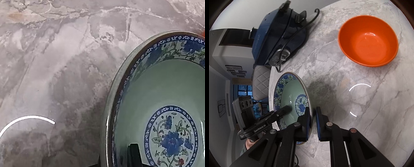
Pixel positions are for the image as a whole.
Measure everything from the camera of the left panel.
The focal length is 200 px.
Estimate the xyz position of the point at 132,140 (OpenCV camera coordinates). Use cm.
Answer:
(2.1, 3.9, 13.3)

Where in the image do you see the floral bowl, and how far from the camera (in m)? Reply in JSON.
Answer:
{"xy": [176, 119], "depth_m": 0.156}

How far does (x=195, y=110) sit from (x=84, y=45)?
129 mm

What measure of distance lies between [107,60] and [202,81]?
0.103 m

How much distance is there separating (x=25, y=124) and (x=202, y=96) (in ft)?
0.519

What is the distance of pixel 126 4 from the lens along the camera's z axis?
9.91 inches

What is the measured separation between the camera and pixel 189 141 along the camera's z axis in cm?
15.5

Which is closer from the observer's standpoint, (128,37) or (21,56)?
(21,56)

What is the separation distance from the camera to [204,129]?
0.523 ft

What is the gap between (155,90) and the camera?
14.3 cm

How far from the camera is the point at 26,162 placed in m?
0.154

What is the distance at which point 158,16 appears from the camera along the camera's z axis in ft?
0.886

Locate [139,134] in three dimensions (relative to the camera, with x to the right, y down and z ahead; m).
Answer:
(0.026, 0.037, 0.138)

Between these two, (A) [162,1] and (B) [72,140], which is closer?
(B) [72,140]

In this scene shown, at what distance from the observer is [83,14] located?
0.220m

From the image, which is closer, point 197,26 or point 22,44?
point 22,44

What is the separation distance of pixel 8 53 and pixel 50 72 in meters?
0.046

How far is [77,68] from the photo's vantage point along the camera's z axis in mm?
199
